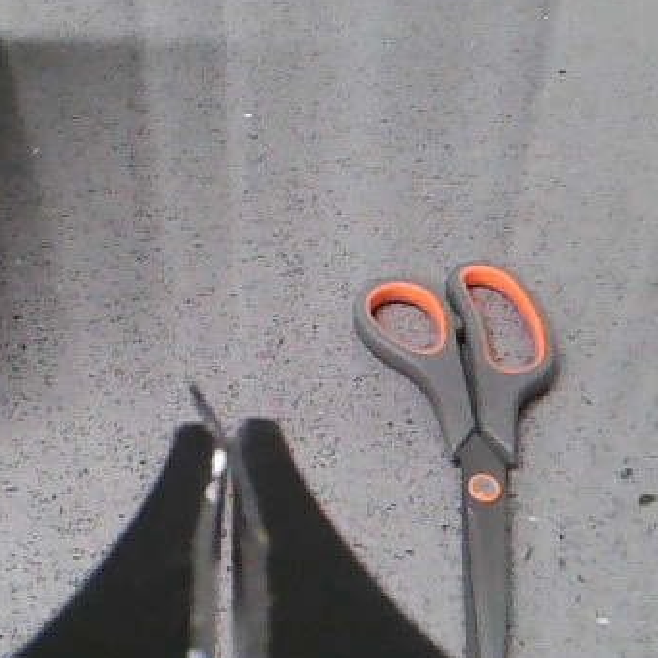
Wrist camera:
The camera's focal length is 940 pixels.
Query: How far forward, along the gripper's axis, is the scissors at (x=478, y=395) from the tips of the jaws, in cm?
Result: 20.9
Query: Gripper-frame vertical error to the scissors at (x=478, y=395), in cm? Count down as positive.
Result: 11.0
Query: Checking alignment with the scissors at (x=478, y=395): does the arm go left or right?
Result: right
